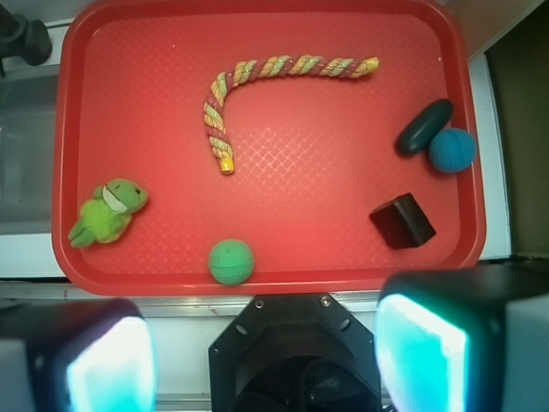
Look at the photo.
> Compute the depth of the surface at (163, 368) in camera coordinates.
about 283 millimetres
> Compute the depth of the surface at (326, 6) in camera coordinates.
about 318 millimetres
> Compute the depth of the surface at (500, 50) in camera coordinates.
about 314 millimetres
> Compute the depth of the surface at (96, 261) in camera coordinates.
about 288 millimetres
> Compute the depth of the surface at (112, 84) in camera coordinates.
about 306 millimetres
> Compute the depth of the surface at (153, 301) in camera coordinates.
about 287 millimetres
